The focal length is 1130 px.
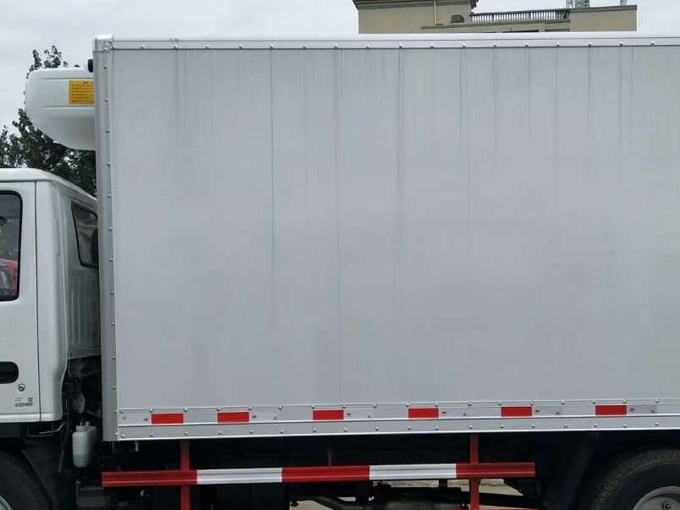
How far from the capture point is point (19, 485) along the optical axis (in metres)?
6.37

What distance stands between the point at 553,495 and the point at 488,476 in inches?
17.7

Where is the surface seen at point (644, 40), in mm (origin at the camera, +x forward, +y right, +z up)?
(6278, 1682, 1182)

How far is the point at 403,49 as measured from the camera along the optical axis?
630 cm

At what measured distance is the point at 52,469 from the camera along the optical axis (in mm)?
6475

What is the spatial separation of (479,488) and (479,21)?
35878 millimetres

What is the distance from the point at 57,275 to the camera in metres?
6.43

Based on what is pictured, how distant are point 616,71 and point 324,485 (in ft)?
9.54

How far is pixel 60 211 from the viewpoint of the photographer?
6.55 meters

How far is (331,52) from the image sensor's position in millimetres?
6304

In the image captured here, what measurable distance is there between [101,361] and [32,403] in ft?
1.51

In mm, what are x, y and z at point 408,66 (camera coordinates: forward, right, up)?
(6296, 383, 1034)

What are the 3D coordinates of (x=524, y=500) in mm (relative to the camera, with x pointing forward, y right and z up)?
(6756, 1130, -1499)

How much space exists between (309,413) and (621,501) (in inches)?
72.3

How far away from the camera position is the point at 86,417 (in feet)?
21.9

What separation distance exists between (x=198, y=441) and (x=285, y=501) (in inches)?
25.7

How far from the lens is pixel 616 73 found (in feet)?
20.7

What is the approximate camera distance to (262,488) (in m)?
6.67
